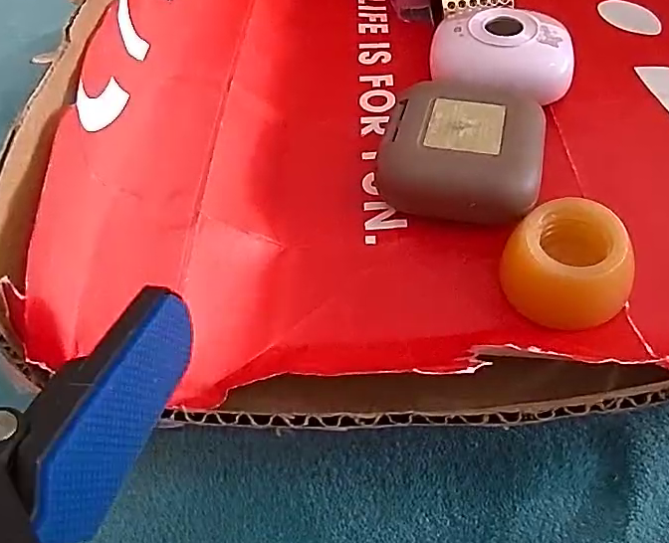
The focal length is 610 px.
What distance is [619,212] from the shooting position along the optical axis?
0.570ft

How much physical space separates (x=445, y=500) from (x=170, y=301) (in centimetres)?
7.6

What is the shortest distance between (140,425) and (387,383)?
0.051 metres

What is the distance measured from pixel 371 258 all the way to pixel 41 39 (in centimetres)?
20.9

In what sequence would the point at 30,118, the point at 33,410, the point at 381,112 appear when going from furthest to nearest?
the point at 381,112 → the point at 30,118 → the point at 33,410

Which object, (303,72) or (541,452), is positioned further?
(303,72)

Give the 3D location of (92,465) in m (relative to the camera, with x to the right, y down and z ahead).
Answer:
(-0.036, 0.031, 0.084)

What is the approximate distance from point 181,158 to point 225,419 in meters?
0.089

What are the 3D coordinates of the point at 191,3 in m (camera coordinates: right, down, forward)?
(-0.056, -0.096, 0.209)

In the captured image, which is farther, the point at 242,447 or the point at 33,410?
the point at 242,447

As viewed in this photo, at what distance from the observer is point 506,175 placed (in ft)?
0.539

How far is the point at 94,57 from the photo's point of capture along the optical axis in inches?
6.00

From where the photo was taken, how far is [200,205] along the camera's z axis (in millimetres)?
170

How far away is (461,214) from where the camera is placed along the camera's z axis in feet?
0.561

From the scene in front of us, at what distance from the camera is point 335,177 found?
0.194 metres

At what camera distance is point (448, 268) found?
170 millimetres

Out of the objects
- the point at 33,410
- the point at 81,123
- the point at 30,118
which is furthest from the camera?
the point at 81,123

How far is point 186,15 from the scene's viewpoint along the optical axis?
0.205 m

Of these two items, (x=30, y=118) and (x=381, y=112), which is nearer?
(x=30, y=118)

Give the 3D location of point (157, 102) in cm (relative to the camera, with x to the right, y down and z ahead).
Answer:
(-5.6, -5.0, 18.2)

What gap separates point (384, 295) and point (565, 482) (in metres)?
0.069

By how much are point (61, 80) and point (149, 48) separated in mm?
59

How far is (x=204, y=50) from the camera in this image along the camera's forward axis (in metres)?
0.200
